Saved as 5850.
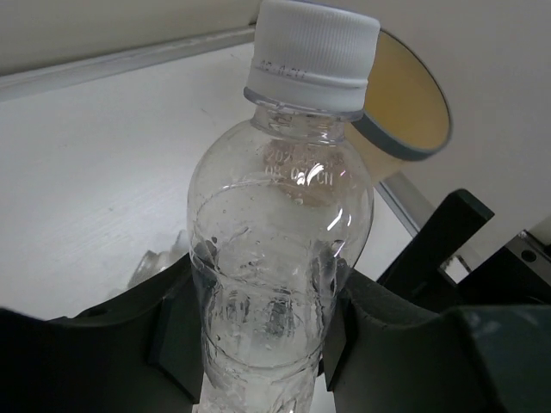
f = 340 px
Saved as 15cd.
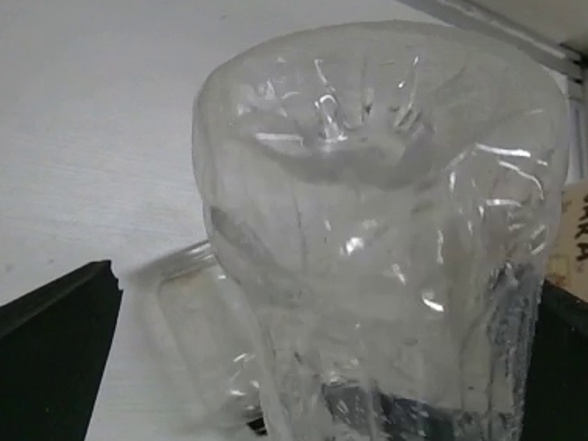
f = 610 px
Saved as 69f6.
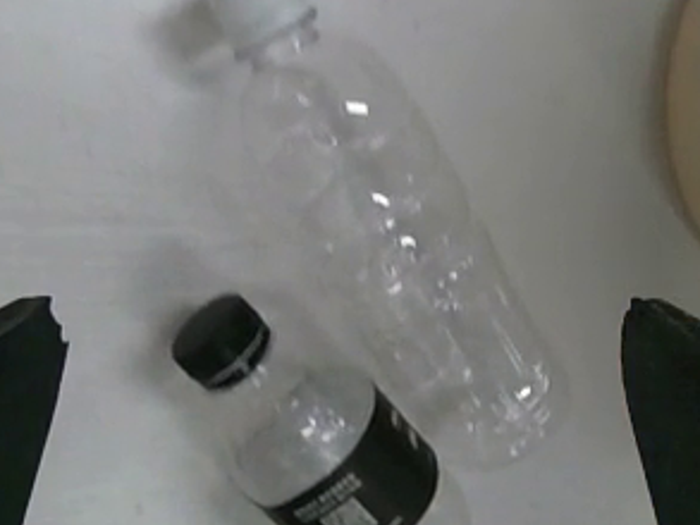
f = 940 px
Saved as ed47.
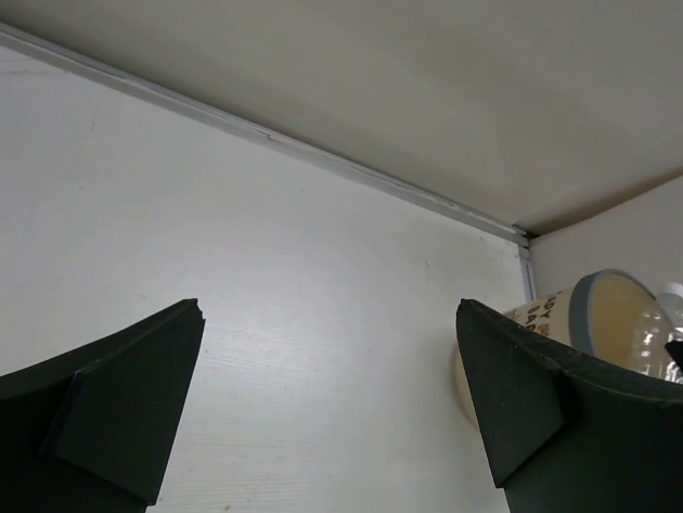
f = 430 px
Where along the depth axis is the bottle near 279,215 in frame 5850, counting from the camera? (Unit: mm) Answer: 103
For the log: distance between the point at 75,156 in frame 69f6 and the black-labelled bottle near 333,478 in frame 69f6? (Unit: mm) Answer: 142
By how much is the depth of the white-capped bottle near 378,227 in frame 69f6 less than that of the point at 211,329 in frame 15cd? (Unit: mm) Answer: 146
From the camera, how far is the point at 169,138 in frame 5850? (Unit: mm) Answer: 574
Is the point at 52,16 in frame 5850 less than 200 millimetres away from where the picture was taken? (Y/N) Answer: N
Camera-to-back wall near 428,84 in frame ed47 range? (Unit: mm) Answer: 609
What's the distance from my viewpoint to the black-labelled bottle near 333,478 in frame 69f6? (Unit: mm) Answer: 324
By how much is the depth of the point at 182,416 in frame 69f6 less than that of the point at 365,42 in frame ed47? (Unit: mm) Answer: 198
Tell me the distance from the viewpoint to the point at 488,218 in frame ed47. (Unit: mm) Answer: 915
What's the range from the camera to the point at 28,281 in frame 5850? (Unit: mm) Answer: 406
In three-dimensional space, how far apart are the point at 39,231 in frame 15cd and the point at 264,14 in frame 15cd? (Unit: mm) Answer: 280
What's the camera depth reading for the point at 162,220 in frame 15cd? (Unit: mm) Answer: 481
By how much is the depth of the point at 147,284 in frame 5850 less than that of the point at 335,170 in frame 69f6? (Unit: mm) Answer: 241
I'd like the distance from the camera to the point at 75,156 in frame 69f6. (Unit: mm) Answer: 323
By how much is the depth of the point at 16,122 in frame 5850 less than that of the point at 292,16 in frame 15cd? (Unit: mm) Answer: 112
